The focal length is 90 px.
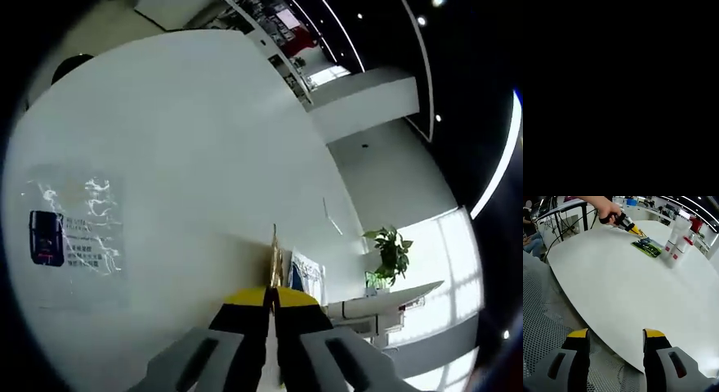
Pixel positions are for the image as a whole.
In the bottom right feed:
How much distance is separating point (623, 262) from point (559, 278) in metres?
0.20

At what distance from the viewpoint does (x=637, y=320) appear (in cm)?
17.8

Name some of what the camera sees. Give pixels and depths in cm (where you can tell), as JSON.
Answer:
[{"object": "round white table", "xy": [640, 302], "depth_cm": 19.7}, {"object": "flat green packet", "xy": [648, 248], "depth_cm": 30.3}, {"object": "black-legged desk", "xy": [585, 217]}]

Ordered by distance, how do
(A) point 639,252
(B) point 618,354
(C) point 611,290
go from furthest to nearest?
1. (A) point 639,252
2. (C) point 611,290
3. (B) point 618,354

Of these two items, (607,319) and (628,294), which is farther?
(628,294)

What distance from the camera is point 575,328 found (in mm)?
154

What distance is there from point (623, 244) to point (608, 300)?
0.23 metres

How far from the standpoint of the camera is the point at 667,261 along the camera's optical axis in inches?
10.62

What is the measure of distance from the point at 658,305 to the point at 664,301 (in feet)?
0.08

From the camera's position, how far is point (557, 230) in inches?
34.86

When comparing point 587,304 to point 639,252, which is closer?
point 587,304

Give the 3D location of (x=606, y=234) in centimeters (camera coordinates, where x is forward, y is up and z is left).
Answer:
(32.0, 26.9, 6.4)

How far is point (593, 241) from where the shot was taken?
0.925ft

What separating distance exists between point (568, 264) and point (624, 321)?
229 mm

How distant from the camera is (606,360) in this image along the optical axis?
0.437 feet

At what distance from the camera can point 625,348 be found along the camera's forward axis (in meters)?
0.15

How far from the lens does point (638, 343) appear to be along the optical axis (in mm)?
156

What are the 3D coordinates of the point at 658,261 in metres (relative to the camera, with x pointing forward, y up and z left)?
(0.279, 0.117, -0.137)
